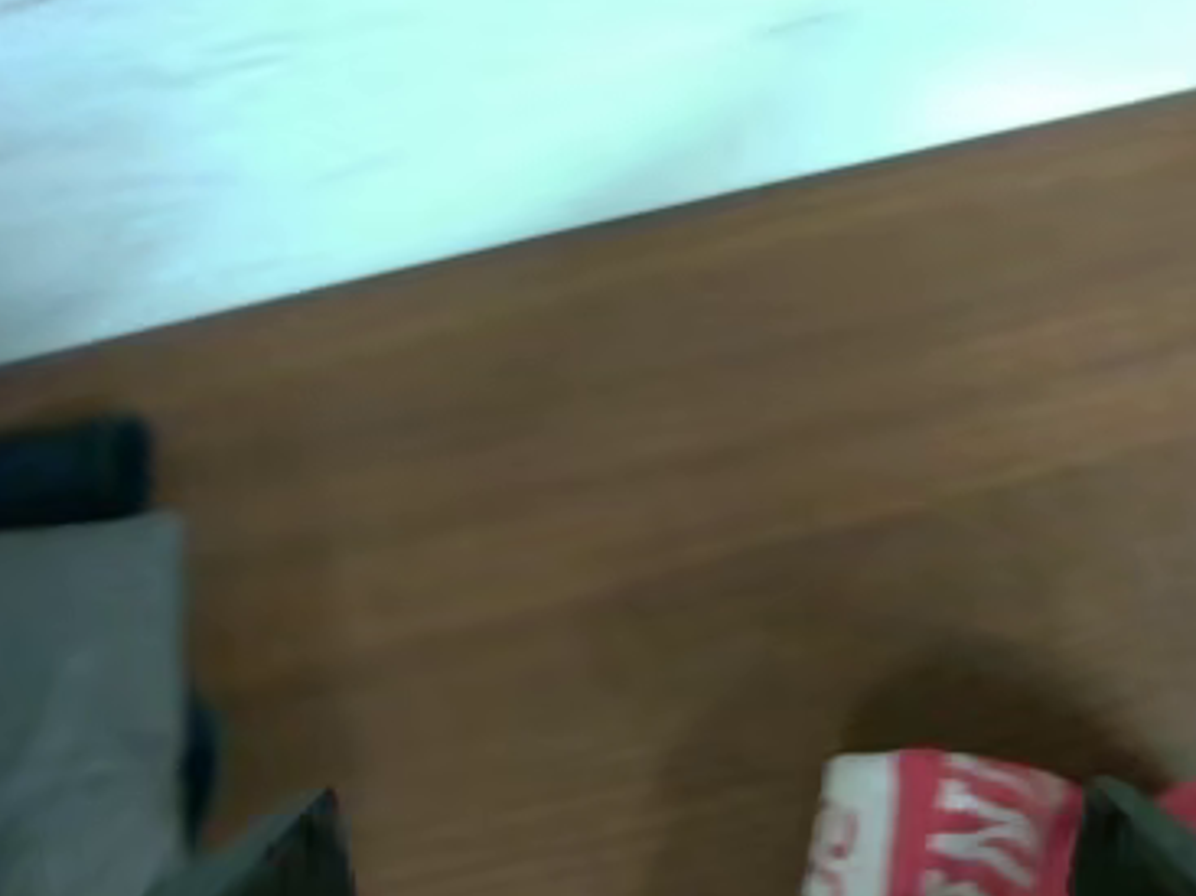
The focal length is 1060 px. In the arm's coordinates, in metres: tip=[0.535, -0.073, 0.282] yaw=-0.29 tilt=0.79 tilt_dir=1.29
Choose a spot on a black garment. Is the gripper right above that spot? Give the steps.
Black garment: pixel (47, 477)
Going straight down, the gripper lands at: (724, 835)
Gap right in the picture ≈ -0.252 m
Gap up in the picture ≈ 0.121 m
Picture right, in the arm's axes = (cos(yaw), sin(yaw)) = (cos(-0.29), sin(-0.29)) = (0.958, -0.286)
Picture up, in the arm's axes = (-sin(yaw), cos(yaw)) = (0.286, 0.958)
Move = gap right * picture right + gap up * picture up = -0.252 * (0.958, -0.286) + 0.121 * (0.286, 0.958) = (-0.207, 0.188) m
Goal = tip + move = (0.535, -0.073) + (-0.207, 0.188) = (0.328, 0.115) m
Distance to move = sqrt((-0.207)^2 + 0.188^2) = 0.280 m
Lined up (within 0.02 m)? 0.280 >= 0.02, so no
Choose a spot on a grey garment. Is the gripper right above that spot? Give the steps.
Grey garment: pixel (40, 610)
Going straight down, the gripper lands at: (724, 835)
Gap right in the picture ≈ -0.208 m
Gap up in the picture ≈ 0.061 m
Picture right, in the arm's axes = (cos(yaw), sin(yaw)) = (cos(-0.29), sin(-0.29)) = (0.958, -0.286)
Picture up, in the arm's axes = (-sin(yaw), cos(yaw)) = (0.286, 0.958)
Move = gap right * picture right + gap up * picture up = -0.208 * (0.958, -0.286) + 0.061 * (0.286, 0.958) = (-0.182, 0.118) m
Goal = tip + move = (0.535, -0.073) + (-0.182, 0.118) = (0.353, 0.045) m
Distance to move = sqrt((-0.182)^2 + 0.118^2) = 0.217 m
Lined up (within 0.02 m)? 0.217 >= 0.02, so no
